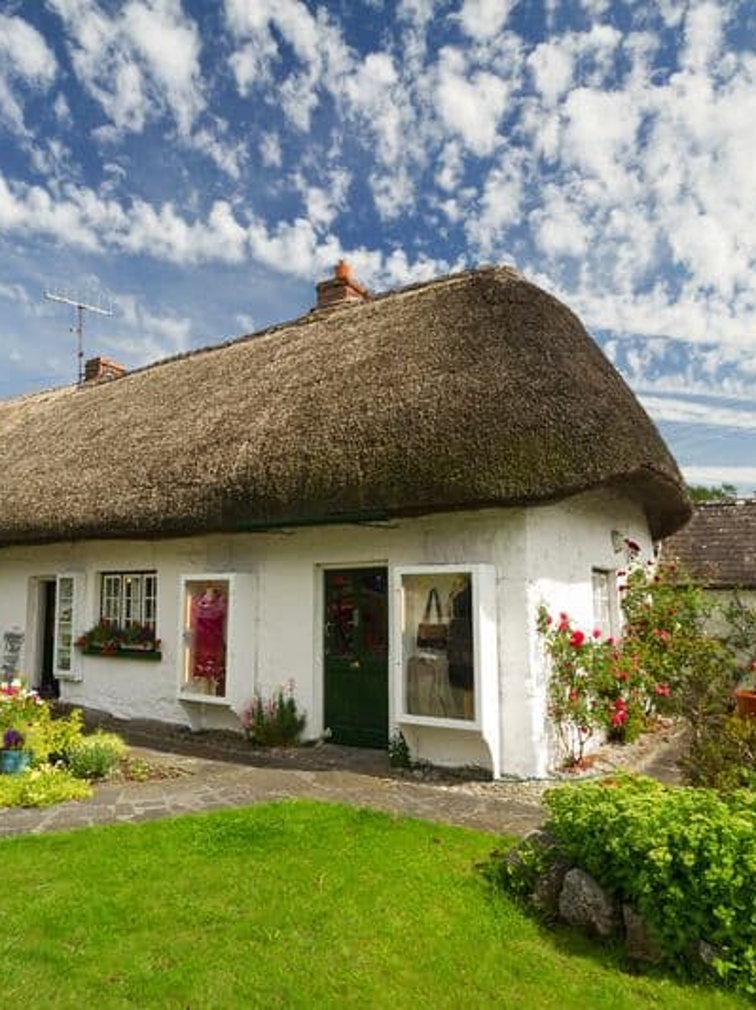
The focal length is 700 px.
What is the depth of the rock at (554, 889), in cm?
402.7
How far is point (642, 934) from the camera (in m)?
3.574
